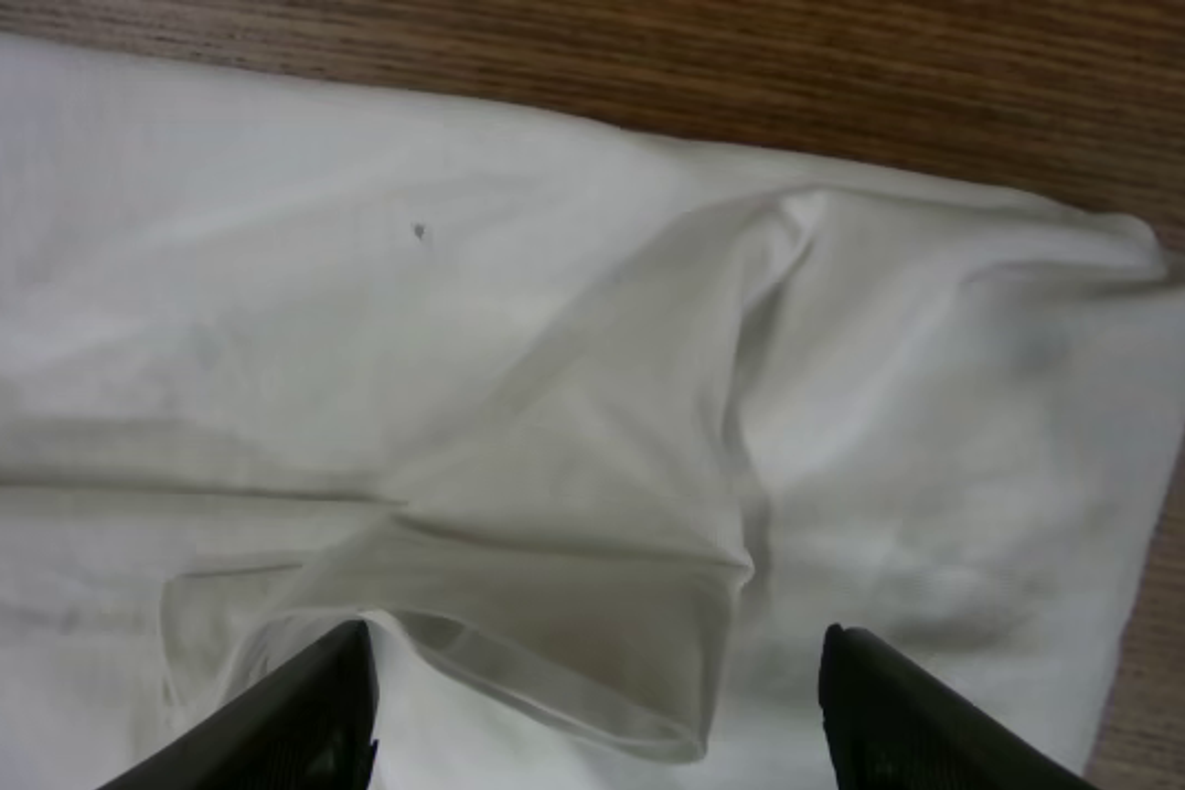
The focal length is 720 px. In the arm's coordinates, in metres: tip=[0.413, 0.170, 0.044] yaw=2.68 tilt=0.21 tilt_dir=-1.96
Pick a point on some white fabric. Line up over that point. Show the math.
White fabric: at (607, 400)
Where the gripper would land: (617, 530)
Error right in the picture ≈ -0.002 m
Error up in the picture ≈ 0.025 m
Picture right, in the arm's axes = (cos(yaw), sin(yaw)) = (cos(2.68), sin(2.68)) = (-0.895, 0.445)
Picture up, in the arm's axes = (-sin(yaw), cos(yaw)) = (-0.445, -0.895)
Move = error right · picture right + error up · picture up = -0.002 · (-0.895, 0.445) + 0.025 · (-0.445, -0.895) = (-0.009, -0.023) m
Goal = tip + move = (0.413, 0.170) + (-0.009, -0.023) = (0.404, 0.147) m
Length of the move = √((-0.009)² + (-0.023)²) = 0.025 m
Lined up before moving (within 0.02 m)? 0.025 ≥ 0.02, so no
